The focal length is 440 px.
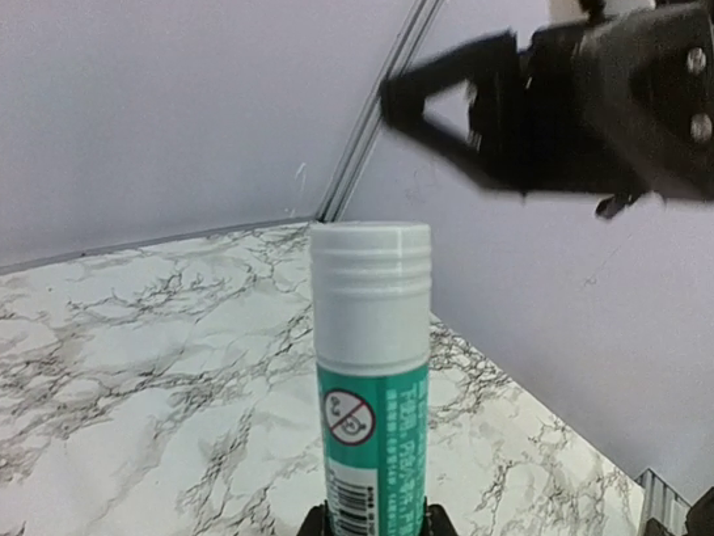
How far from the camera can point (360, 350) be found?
0.219ft

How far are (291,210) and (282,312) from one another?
0.278m

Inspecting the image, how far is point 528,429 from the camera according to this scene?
0.521 meters

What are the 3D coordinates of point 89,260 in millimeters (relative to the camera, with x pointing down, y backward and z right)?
(-13, -460, -316)

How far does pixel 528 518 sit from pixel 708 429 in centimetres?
35.9

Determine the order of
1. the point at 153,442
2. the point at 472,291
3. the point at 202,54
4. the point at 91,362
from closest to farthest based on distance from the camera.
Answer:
1. the point at 153,442
2. the point at 91,362
3. the point at 202,54
4. the point at 472,291

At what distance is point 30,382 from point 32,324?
72 millimetres

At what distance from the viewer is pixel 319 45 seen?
576 mm

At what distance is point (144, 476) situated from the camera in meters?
0.288

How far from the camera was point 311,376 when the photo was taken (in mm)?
459

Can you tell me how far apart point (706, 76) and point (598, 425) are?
0.645 m

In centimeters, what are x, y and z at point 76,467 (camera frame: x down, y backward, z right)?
(14.7, -26.6, -21.5)

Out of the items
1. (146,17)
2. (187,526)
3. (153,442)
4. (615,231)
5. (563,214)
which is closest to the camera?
(187,526)

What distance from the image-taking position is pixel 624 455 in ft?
1.869

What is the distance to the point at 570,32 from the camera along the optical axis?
0.460 feet

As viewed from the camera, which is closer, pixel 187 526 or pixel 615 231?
pixel 187 526

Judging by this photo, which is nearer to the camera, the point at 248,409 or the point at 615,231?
the point at 248,409

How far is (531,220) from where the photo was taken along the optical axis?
62.1 cm

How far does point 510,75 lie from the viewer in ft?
0.511

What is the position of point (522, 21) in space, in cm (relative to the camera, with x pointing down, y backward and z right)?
(-38.1, -57.6, 24.7)

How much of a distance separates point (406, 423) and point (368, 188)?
741mm

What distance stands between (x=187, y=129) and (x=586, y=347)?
631mm

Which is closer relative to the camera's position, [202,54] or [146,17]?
[146,17]
